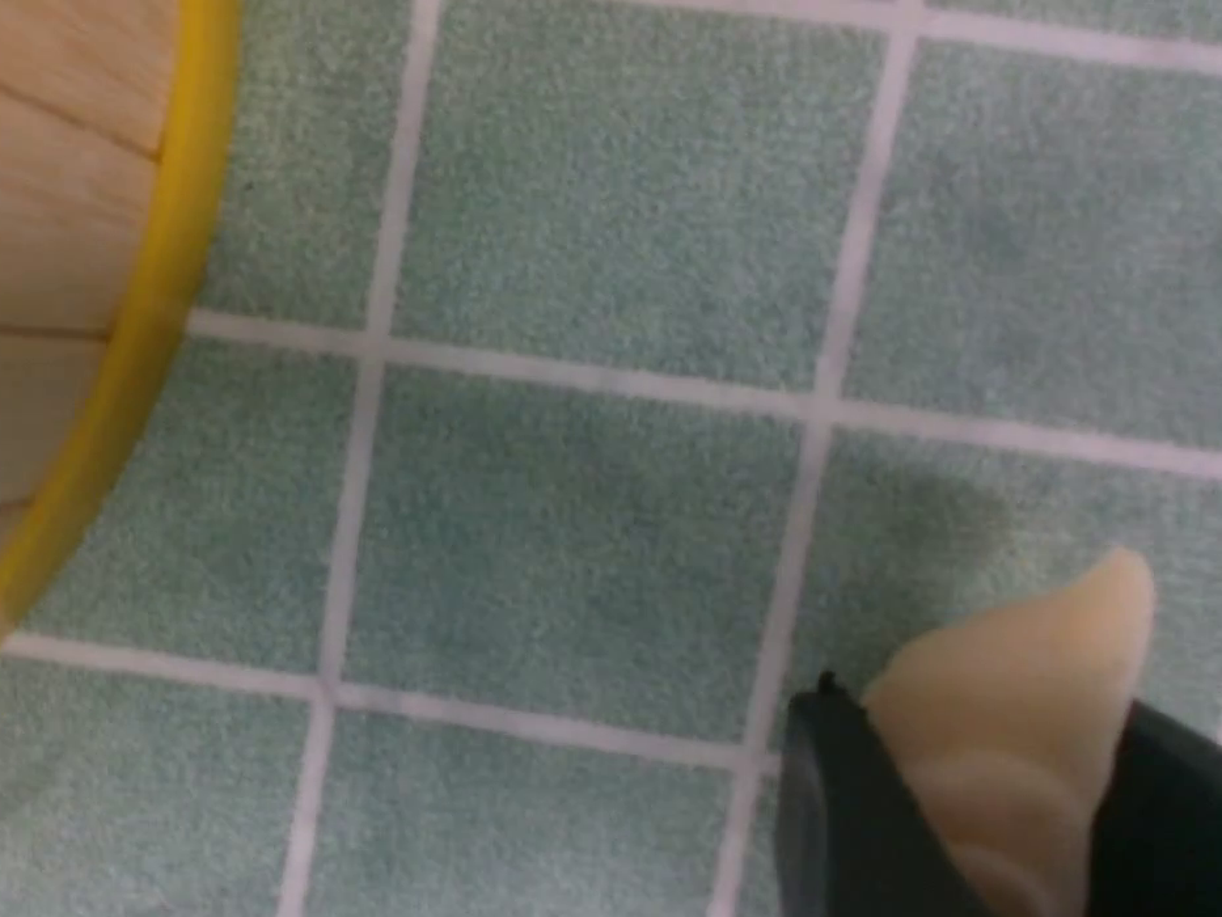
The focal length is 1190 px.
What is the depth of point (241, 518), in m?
0.13
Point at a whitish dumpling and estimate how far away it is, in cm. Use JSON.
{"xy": [1001, 698], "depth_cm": 10.7}
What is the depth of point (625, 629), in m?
0.13
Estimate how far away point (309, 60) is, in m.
0.12
